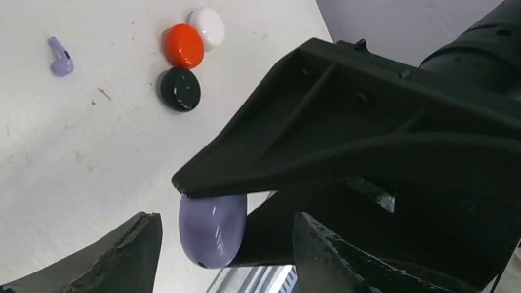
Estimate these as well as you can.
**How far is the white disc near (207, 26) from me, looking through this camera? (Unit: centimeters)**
Approximately 44.2 centimeters

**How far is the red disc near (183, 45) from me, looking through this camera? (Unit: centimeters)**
Approximately 41.1 centimeters

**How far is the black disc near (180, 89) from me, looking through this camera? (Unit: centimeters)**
Approximately 40.1 centimeters

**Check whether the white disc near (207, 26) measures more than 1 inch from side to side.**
Yes

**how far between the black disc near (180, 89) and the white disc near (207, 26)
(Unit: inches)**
Approximately 3.7 inches

